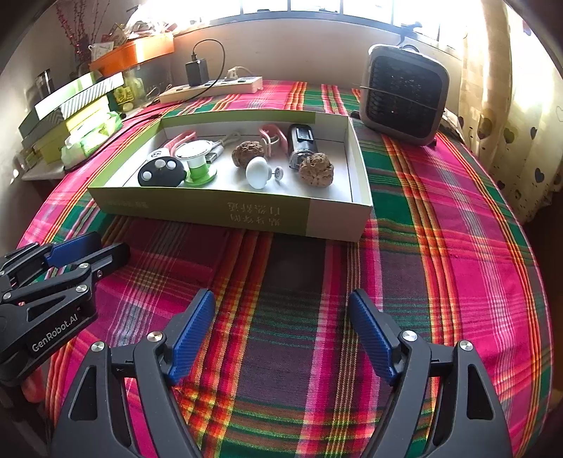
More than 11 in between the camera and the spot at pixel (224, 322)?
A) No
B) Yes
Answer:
A)
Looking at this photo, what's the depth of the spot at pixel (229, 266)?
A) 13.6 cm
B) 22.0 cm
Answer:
A)
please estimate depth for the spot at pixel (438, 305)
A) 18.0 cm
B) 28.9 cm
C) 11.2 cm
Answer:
C)
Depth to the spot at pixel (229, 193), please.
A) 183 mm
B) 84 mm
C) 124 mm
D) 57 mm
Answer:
C)
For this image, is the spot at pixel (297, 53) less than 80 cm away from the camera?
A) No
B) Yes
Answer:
B)
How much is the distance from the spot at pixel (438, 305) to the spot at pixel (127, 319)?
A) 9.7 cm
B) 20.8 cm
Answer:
B)
